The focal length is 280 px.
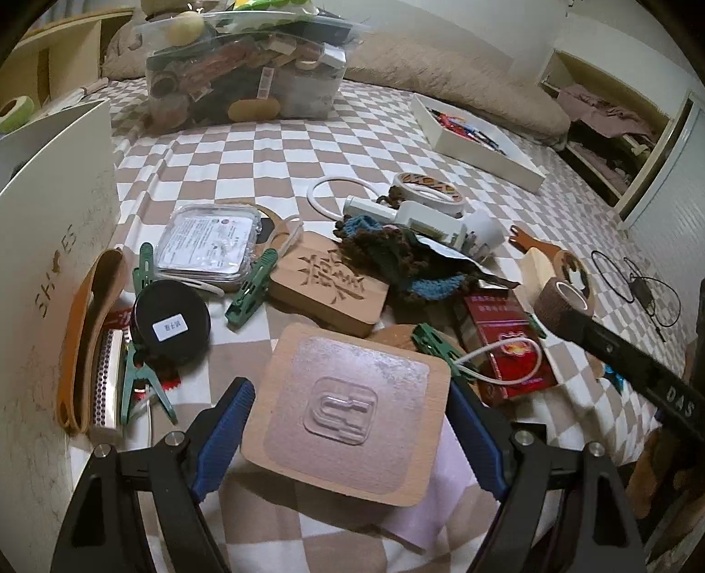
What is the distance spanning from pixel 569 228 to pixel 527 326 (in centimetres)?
45.4

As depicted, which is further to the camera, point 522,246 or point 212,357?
point 522,246

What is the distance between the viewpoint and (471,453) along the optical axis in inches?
3.02

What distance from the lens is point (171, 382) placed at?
12.6 cm

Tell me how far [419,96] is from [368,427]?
0.80 m

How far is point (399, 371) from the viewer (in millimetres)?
107

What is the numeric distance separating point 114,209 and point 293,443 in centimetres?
24.4

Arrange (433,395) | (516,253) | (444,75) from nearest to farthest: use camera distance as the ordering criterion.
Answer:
(433,395)
(516,253)
(444,75)

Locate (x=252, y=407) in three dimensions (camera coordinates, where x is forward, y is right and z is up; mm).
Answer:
(98, -39, -47)

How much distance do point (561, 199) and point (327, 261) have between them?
719 mm

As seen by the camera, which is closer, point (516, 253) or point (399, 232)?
point (399, 232)

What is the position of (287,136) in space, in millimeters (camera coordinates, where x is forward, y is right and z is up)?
(354, -92, 216)

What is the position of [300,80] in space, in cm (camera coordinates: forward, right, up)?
(36.9, -8.2, 34.4)

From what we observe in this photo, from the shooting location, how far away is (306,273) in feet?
0.60

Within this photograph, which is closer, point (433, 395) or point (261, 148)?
point (433, 395)

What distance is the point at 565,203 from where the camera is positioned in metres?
0.56

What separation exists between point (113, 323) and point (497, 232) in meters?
0.32

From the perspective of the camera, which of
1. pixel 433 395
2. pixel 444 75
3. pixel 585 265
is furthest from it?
pixel 444 75

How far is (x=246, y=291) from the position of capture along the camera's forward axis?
16.1 cm

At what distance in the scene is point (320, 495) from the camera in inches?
4.27

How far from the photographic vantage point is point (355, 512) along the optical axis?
105 mm

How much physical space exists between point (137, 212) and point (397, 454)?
0.866 feet

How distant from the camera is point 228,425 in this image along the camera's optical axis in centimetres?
8.1
